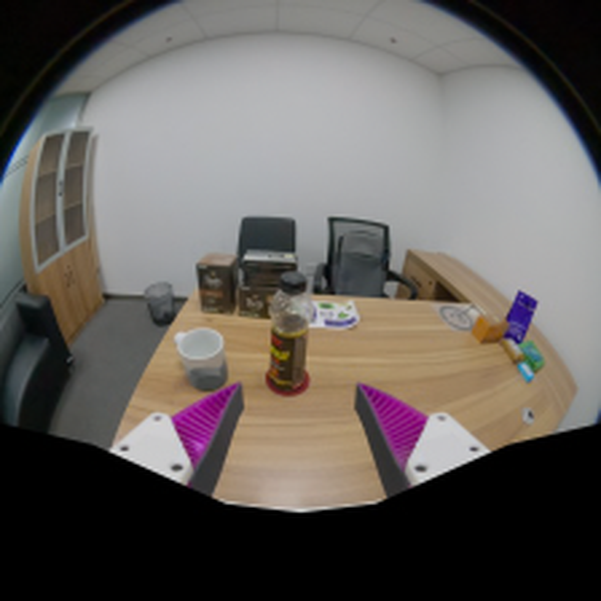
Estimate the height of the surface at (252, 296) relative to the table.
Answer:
Roughly 6.4 centimeters
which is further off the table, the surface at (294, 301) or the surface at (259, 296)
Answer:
The surface at (294, 301)
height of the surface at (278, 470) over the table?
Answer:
Roughly 0.0 centimeters
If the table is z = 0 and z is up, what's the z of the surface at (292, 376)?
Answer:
Roughly 5.2 centimeters
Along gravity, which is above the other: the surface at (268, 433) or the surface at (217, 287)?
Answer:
The surface at (217, 287)
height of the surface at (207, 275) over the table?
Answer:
Roughly 11.5 centimeters
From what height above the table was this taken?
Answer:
Roughly 37.5 centimeters
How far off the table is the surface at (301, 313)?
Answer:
Roughly 18.5 centimeters
